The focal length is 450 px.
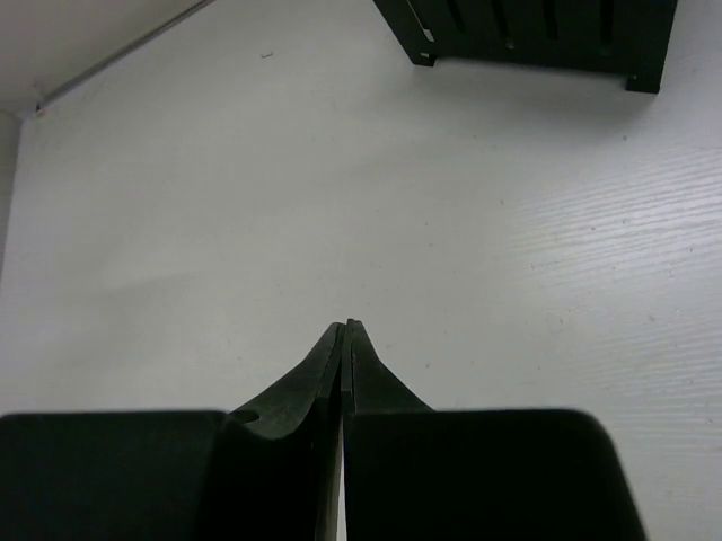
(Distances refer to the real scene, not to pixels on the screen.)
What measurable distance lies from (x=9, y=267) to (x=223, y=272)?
438 millimetres

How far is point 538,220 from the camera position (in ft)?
1.01

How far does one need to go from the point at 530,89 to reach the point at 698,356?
210 mm

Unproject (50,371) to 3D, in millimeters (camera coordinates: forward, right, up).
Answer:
(550, -390, -122)

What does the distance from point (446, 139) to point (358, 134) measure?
0.273 feet

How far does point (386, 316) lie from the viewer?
348mm

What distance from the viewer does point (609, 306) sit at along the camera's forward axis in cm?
27.7

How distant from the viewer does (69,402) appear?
51.9cm

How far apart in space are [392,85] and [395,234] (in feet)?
0.45

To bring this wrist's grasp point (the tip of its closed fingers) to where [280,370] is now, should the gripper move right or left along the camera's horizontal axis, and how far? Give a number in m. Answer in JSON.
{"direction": "left", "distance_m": 0.066}

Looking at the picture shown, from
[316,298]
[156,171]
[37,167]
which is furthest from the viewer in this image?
[37,167]

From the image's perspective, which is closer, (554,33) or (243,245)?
(554,33)

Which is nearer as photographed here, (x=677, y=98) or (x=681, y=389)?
(x=681, y=389)

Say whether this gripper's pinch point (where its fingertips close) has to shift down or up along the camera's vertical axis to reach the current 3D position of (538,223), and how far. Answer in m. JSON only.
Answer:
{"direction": "up", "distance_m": 0.054}

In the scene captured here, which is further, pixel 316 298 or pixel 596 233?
pixel 316 298

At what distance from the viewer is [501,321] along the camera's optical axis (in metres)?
0.31

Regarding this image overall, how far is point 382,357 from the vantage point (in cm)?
34.2

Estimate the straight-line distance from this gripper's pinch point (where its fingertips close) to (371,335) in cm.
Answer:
20.4

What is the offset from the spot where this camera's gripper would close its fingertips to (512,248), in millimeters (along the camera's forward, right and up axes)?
(163, 110, 37)

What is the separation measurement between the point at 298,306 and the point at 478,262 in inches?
6.28

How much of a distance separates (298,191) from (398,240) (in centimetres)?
11.8

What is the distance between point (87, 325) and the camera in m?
0.53

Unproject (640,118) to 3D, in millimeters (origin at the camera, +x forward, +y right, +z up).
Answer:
(289, 182, 102)

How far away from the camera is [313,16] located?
1.481ft

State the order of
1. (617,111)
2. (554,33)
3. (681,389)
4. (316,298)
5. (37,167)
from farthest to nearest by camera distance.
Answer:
(37,167) > (316,298) > (617,111) > (554,33) > (681,389)

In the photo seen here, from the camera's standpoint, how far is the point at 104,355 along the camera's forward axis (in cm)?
50.5

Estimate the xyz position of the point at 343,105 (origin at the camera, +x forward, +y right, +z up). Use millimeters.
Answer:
(408, -18, 155)
